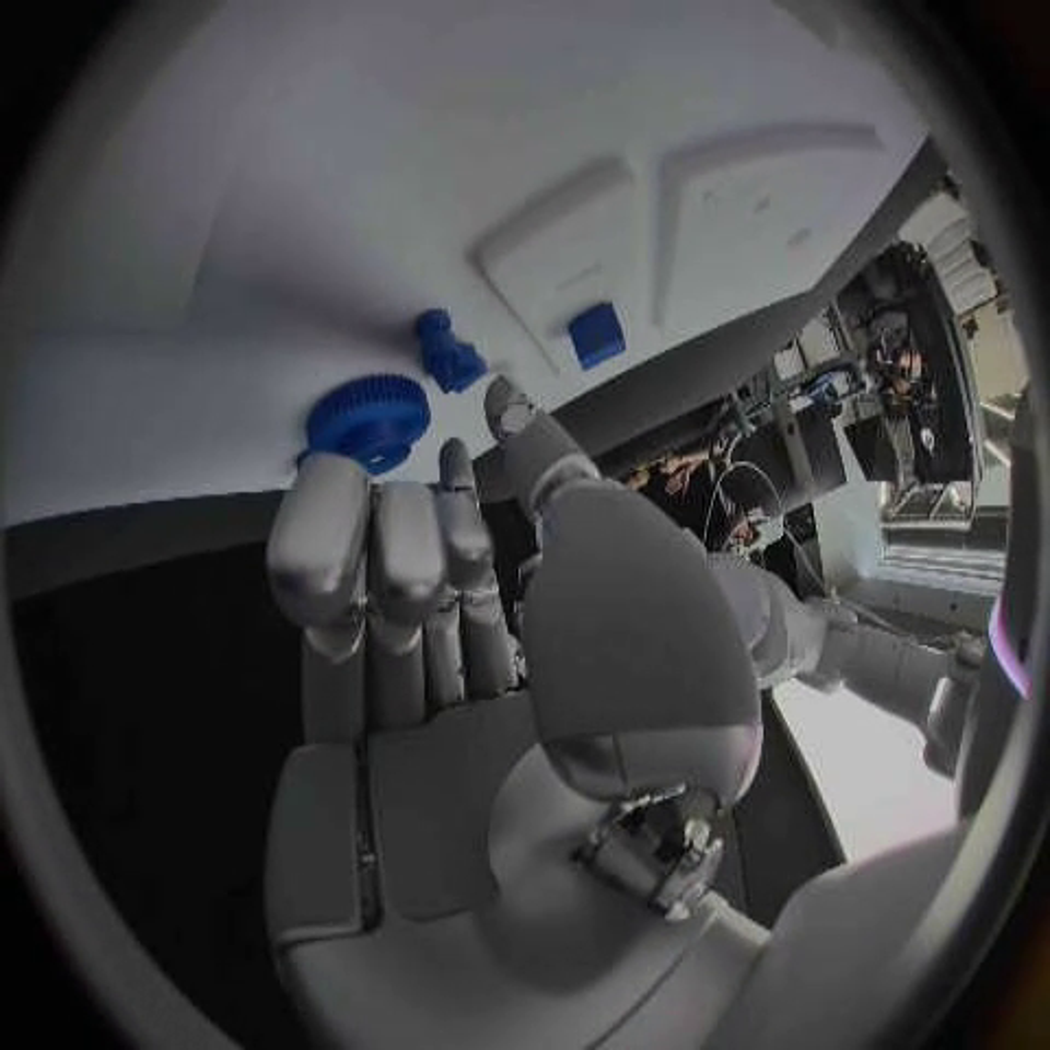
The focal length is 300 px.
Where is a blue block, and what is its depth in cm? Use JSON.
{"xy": [596, 333], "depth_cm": 11.0}
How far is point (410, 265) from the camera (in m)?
0.070
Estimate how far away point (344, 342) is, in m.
0.083
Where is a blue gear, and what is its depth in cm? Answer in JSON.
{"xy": [366, 418], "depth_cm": 11.1}
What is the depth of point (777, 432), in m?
0.851
